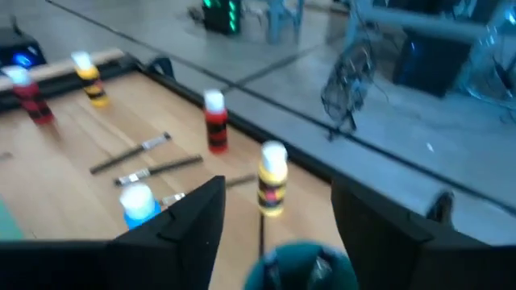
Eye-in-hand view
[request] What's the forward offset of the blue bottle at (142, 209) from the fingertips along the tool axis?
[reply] ~105mm
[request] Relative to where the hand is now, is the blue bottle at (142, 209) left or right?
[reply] left
